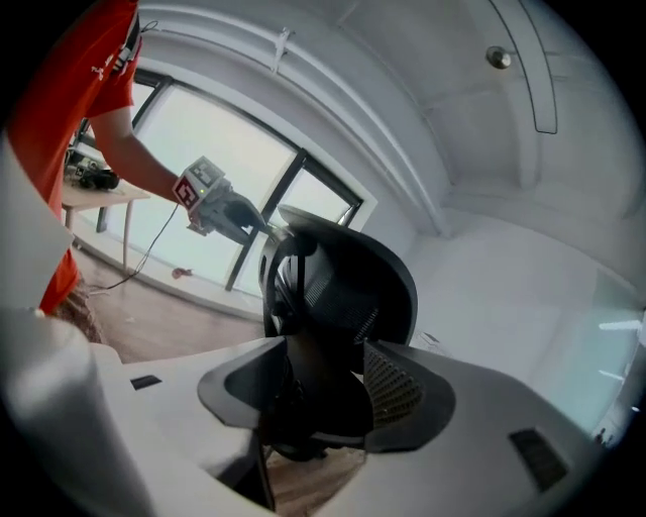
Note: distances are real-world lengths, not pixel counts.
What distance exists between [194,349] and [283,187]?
5.375 feet

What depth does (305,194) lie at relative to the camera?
173.1cm

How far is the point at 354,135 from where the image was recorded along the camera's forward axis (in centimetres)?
117.2

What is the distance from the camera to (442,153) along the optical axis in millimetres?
1755

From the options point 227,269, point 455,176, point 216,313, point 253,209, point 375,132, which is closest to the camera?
point 253,209

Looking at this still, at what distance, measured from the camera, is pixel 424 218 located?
72.19 inches

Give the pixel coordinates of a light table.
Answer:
[96,194]

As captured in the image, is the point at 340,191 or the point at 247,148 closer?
the point at 247,148

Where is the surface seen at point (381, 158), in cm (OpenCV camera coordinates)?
(54.5, -95.6, 124.8)

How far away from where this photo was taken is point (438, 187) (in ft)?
6.402

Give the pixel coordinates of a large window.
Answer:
(202,152)

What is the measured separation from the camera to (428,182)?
5.925ft

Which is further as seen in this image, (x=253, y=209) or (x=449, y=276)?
(x=449, y=276)

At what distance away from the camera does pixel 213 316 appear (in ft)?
4.013

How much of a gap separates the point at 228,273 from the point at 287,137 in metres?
1.568

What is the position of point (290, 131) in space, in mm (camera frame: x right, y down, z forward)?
(-313, -1190, 1174)

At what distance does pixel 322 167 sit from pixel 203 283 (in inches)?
72.63

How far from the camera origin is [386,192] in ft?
5.639

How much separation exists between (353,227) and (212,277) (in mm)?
1791
